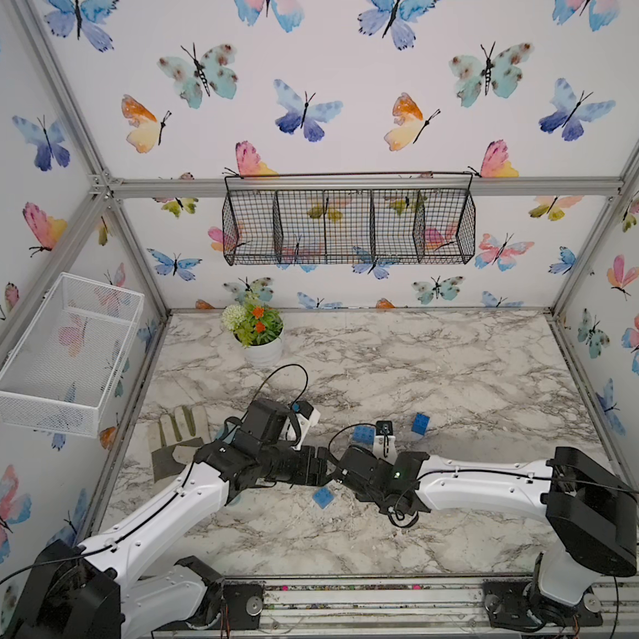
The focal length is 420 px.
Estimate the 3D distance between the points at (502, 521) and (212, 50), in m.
1.074
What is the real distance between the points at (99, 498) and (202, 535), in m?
0.280
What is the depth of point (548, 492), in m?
0.463
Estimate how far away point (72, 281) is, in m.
0.762
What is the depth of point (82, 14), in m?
0.726
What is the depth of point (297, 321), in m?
1.226
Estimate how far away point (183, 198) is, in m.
0.991
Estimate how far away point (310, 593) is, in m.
0.775
